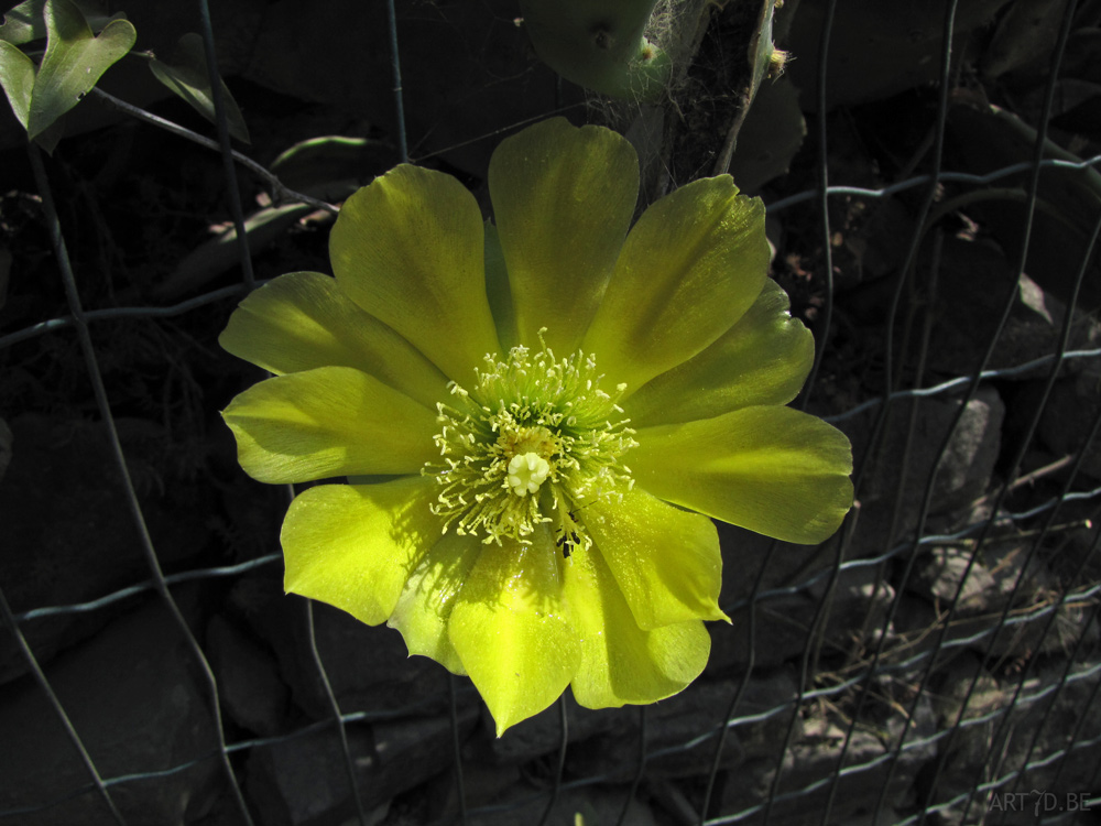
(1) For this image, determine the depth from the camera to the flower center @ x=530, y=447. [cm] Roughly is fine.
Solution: Estimated at 15 cm.
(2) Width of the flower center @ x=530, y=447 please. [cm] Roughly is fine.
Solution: Maybe 3 cm.
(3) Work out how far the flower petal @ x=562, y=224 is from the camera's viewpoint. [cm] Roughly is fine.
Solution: 14 cm or so.
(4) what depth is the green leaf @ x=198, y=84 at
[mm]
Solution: Its depth is about 143 mm.
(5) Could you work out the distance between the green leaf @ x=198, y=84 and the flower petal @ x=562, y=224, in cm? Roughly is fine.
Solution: About 5 cm apart.
